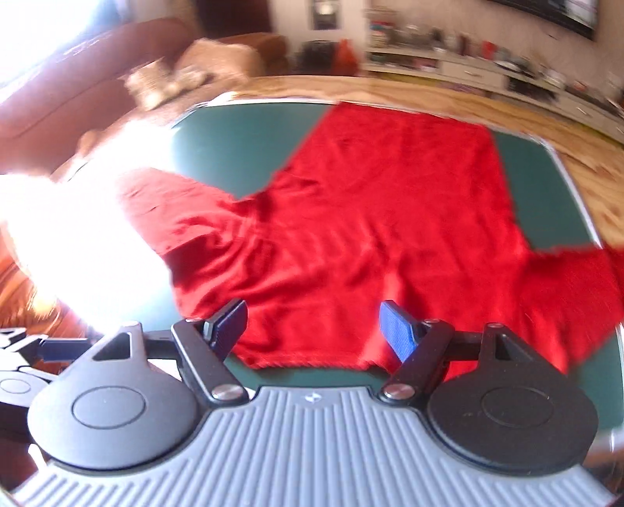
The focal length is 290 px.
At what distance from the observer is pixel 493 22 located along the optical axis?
54.79 inches

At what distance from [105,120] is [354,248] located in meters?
1.402

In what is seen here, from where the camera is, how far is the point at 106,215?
1.367 ft

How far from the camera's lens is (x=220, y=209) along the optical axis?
38.2 cm

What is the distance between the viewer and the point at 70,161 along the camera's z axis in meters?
0.832

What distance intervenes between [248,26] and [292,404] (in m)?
2.874

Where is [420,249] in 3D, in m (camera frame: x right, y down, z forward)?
(0.119, 0.011, 0.310)

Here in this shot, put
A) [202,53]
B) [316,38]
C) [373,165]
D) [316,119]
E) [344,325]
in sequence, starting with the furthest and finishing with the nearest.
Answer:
1. [316,38]
2. [202,53]
3. [316,119]
4. [373,165]
5. [344,325]

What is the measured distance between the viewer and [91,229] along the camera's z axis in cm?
39.8

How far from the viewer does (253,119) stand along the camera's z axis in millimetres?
597

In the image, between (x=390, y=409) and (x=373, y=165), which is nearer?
(x=390, y=409)

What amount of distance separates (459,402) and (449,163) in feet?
1.457

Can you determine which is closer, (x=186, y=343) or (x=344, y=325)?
(x=186, y=343)

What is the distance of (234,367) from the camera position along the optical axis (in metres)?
0.237

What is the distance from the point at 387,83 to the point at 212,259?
72.4 cm

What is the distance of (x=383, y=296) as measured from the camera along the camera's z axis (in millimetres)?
274

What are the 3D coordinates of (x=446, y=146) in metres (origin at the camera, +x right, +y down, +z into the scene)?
(0.235, -0.163, 0.457)

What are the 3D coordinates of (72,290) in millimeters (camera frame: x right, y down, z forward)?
(-351, 75, 308)

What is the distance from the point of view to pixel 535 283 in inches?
10.12

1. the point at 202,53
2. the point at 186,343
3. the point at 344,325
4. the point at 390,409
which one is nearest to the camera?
the point at 390,409

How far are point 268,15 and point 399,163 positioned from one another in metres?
2.418

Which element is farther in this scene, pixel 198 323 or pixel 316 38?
pixel 316 38

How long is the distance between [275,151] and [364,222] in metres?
0.228
